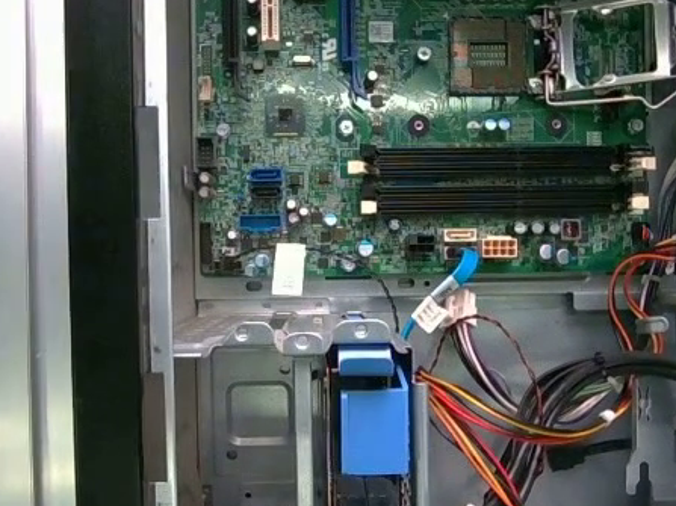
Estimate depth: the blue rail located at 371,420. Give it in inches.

7.1 in.

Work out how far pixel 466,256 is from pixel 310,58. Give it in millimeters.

134 mm.

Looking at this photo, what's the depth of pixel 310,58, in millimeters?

319 mm.

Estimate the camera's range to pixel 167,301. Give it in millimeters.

171 mm.

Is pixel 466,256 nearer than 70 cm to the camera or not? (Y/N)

Y.

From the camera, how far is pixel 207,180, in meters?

0.309 m.

